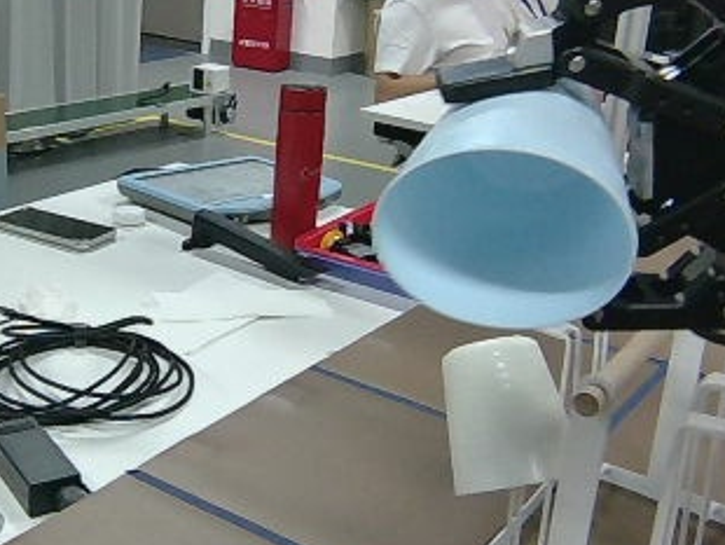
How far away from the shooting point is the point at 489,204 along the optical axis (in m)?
0.406

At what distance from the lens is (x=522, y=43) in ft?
1.368

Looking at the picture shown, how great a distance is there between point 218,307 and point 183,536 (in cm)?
57.3

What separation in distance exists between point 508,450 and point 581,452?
1.70 inches

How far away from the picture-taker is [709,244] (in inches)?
17.21

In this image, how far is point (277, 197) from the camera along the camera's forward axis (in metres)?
1.463

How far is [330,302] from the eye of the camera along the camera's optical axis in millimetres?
1323

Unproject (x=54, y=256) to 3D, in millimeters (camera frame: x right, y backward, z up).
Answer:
(-396, -1363, 21)

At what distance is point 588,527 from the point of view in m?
0.604

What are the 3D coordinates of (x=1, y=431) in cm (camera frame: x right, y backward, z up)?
(-30.6, -89.6, -13.6)

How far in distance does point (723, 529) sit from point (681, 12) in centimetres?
49.6

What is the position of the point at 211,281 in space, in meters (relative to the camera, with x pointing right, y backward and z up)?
(-0.187, -1.335, -0.012)

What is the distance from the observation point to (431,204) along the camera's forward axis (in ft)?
1.331

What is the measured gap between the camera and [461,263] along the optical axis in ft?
1.351

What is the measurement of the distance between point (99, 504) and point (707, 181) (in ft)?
1.557

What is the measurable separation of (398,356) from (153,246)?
1.767ft

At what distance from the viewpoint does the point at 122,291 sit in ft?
4.196
